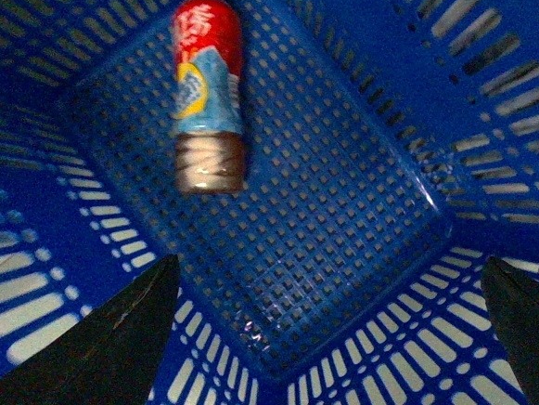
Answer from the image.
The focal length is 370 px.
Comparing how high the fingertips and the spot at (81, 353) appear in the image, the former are higher.
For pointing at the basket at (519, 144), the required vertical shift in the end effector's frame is down.
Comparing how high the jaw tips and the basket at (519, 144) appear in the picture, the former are lower.
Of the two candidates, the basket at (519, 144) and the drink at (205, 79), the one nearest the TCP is the basket.
